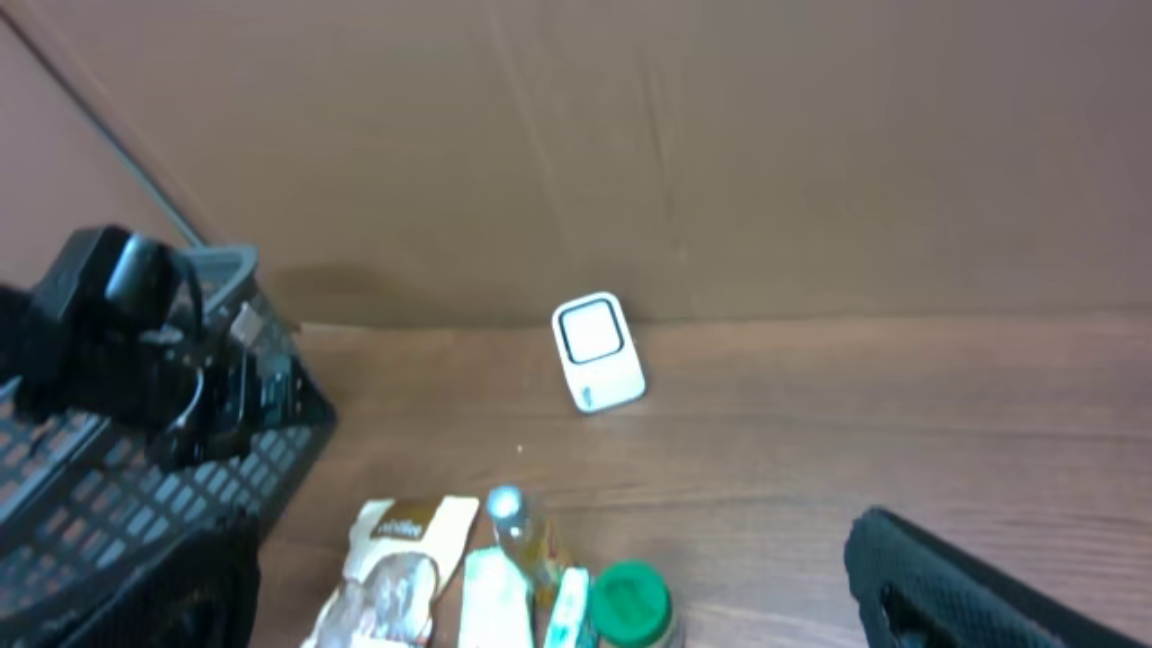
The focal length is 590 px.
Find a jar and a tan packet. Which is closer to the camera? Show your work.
Jar: pixel (634, 612), depth ≈ 46.4 cm
Tan packet: pixel (409, 531), depth ≈ 64.7 cm
Depths: 46.4 < 64.7
Answer: jar
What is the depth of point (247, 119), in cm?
77.1
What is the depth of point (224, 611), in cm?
8.5
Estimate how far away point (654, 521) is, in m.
0.61
